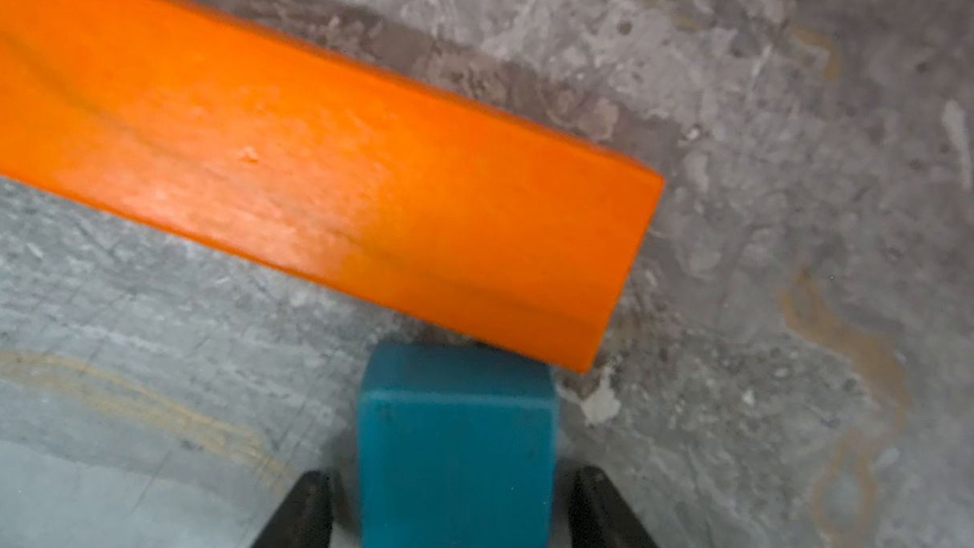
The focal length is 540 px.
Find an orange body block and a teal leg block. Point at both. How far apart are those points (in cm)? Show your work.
Orange body block: pixel (154, 109), depth ≈ 7.0 cm
Teal leg block: pixel (457, 408), depth ≈ 7.7 cm
Gap in the image plane ≈ 5.6 cm
Depth gap = 7.7 - 7.0 = 0.7 cm
Straight-line distance = √(gap in the image plane² + depth gap²) = √(5.6² + 0.7²) = 5.6 cm
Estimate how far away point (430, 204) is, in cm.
7.2
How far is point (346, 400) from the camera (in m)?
0.095
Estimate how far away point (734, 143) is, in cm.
8.2
